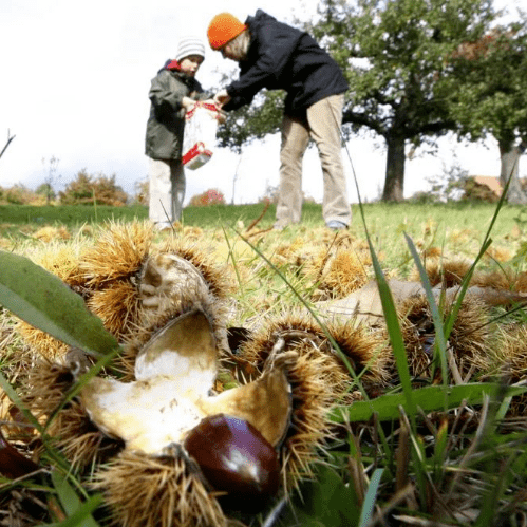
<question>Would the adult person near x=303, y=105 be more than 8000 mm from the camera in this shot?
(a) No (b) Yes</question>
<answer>a</answer>
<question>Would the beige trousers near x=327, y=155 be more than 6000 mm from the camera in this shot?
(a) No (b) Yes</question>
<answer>a</answer>
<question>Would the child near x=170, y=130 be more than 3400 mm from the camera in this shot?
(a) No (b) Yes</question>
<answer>b</answer>
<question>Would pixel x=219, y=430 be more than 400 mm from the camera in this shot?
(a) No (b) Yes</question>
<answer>b</answer>
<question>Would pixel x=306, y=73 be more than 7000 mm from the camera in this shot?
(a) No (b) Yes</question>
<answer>a</answer>
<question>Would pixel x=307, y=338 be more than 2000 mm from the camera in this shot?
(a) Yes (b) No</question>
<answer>b</answer>
